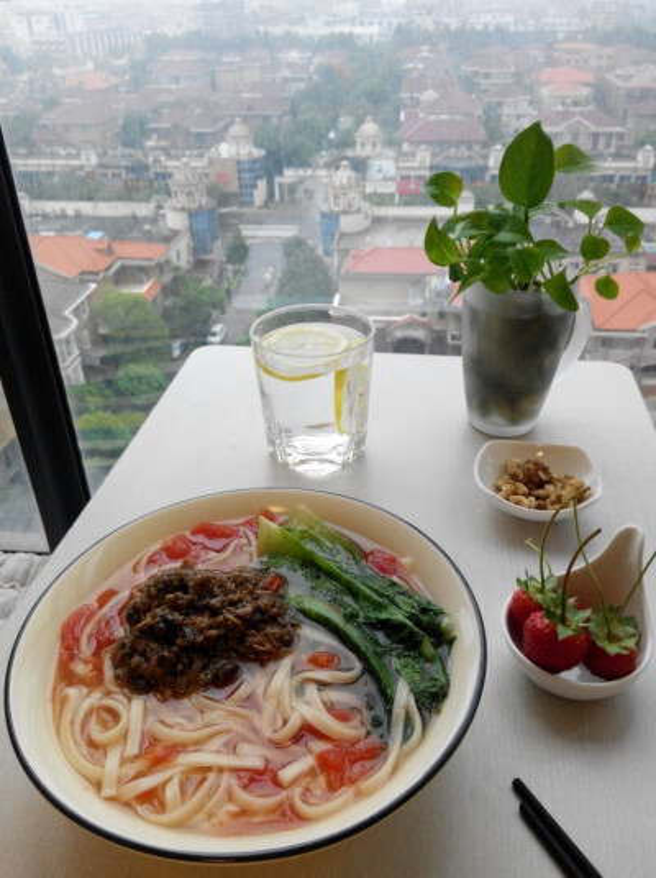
Okay, and how long is the ceramic plant pot?
Answer: 9.0 cm
Let's figure out how wide the drinking glass near <314, 384> is.
Answer: 6.6 cm
Before the grasp: does the small white bowl near <614, 593> fit within a 4 cm grip aperture?
Answer: no
